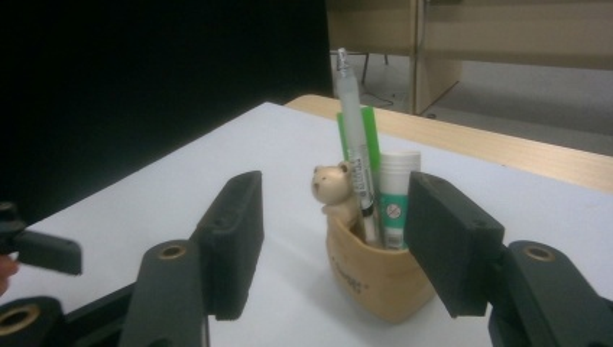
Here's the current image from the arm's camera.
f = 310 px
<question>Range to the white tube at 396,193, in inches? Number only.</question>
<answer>7.7</answer>
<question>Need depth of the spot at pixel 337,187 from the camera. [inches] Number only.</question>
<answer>7.5</answer>
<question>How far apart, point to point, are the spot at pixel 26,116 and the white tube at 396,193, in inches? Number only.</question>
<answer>31.5</answer>
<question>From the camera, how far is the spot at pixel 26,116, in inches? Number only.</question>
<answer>25.8</answer>
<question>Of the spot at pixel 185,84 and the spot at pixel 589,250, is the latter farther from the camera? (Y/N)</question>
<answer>N</answer>
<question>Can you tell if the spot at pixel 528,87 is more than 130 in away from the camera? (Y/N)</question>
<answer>N</answer>
